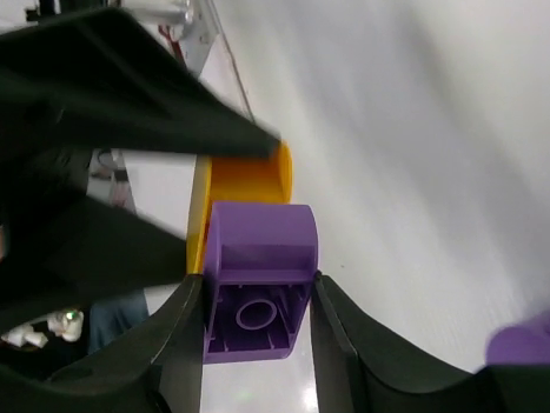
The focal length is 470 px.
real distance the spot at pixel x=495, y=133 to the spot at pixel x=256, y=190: 0.124 meters
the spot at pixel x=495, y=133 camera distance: 0.220 meters
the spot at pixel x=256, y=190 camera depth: 0.171 meters
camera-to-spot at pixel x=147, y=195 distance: 0.802 meters
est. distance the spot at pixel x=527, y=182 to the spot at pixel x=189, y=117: 0.153 meters
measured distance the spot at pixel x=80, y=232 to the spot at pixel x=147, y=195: 0.617 meters
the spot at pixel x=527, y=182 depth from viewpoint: 0.209 meters
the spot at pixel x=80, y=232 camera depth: 0.200 meters
